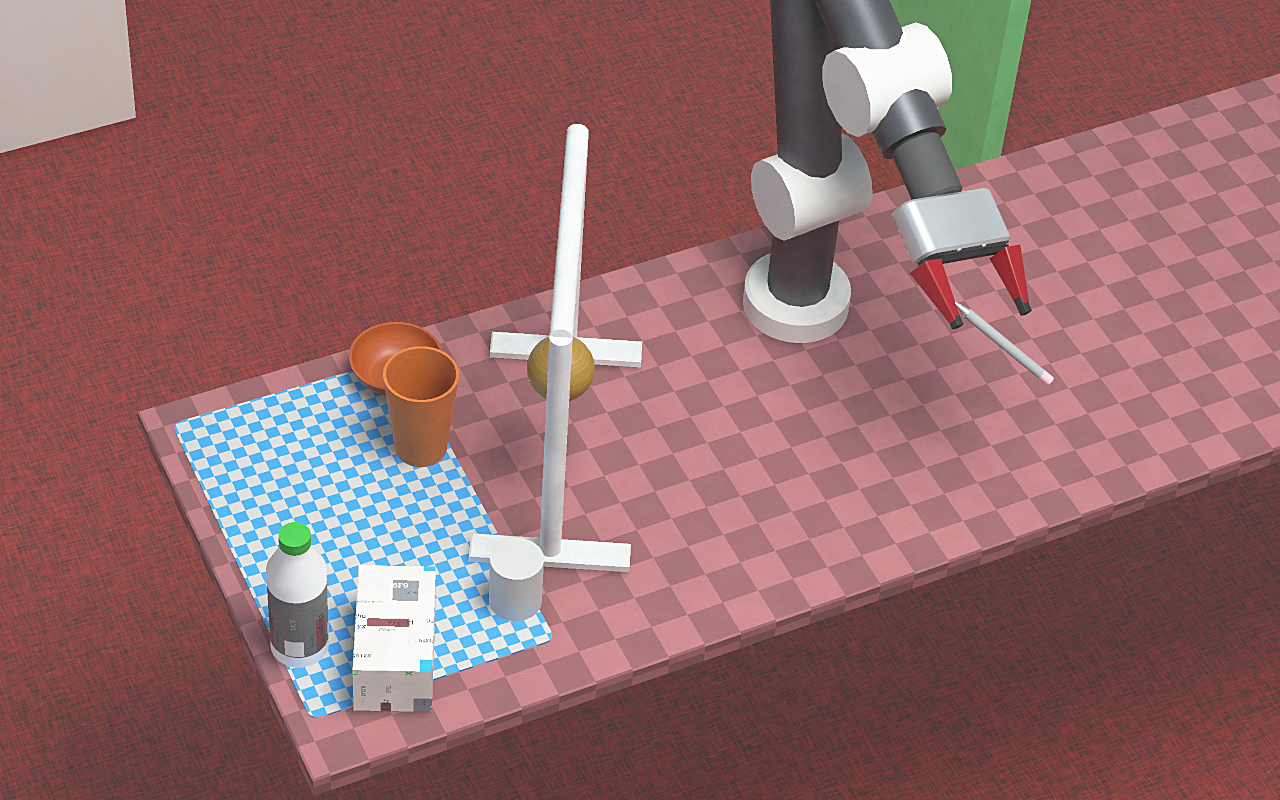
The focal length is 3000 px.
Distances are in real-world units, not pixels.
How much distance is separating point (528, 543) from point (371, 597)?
0.165 metres

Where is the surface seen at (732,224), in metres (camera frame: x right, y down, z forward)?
(0.138, -0.262, 4.472)

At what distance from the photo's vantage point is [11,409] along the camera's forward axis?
4.148 m

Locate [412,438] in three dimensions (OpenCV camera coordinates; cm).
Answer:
(-23.0, 3.9, 302.7)

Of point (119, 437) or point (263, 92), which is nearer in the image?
point (119, 437)

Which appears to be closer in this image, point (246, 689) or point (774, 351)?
point (774, 351)

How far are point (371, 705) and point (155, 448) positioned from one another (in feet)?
1.328

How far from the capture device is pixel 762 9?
189.24 inches

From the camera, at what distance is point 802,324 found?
10.471 ft

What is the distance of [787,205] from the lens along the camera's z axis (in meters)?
3.075

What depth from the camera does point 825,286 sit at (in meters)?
3.200

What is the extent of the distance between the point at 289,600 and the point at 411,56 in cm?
200.9

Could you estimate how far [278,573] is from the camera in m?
2.799

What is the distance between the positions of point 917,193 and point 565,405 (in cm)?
40.2

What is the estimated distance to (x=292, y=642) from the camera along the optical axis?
2.858m

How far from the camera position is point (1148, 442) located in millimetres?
3148

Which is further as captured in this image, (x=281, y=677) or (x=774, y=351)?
(x=774, y=351)
